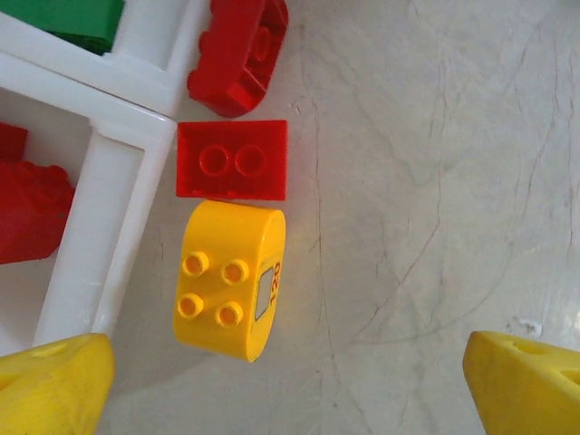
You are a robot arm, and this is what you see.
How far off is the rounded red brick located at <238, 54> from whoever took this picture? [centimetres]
Around 13.5 cm.
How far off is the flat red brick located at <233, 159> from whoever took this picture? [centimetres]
Around 14.8 cm.
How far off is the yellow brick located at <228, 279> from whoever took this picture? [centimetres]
Around 12.7 cm.
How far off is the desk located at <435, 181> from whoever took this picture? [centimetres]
Around 14.9 cm.
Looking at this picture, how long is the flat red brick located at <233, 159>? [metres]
It's 0.048 m long.
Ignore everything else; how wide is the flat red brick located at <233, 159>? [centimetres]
I'd estimate 3.1 cm.
